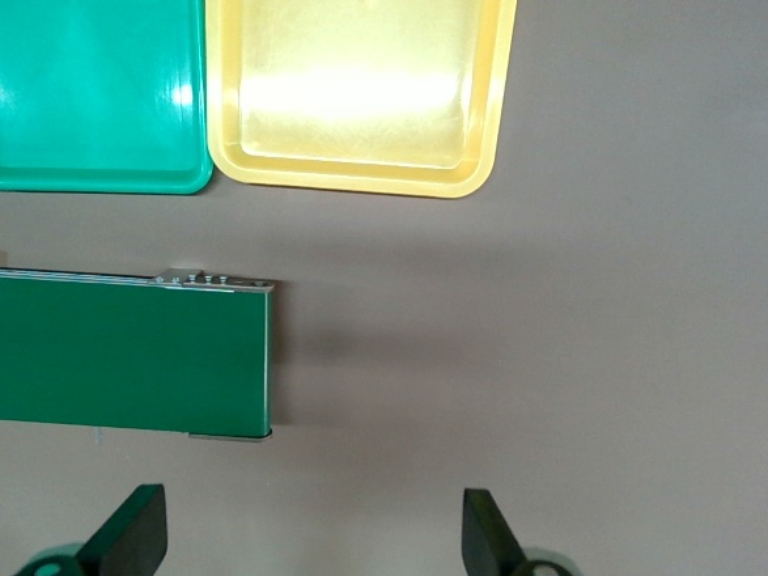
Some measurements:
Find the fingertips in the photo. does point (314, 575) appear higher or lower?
Point (314, 575) is lower in the photo.
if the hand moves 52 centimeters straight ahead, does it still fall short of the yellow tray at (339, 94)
No
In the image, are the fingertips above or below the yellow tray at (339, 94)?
The fingertips appear below the yellow tray at (339, 94) in the image.
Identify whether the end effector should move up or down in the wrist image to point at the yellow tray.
Up, in the image.
